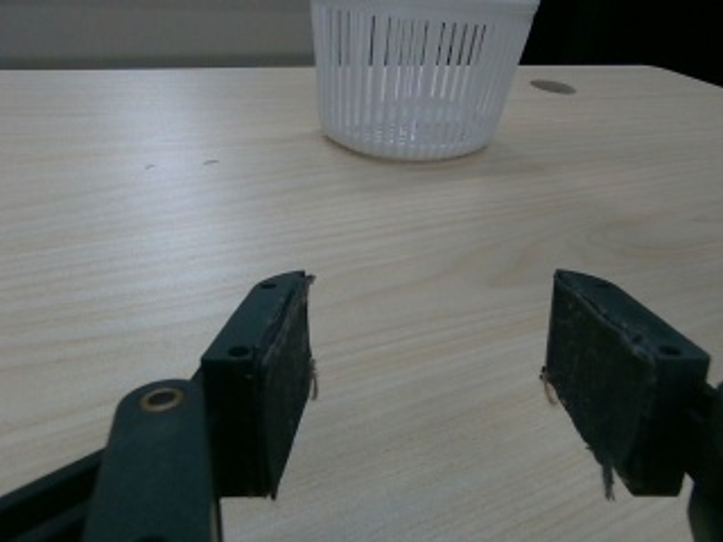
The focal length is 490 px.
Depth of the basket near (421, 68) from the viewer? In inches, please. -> 11.2 in
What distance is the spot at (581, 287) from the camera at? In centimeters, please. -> 9.3 cm
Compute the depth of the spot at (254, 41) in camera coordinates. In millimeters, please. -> 1506 mm
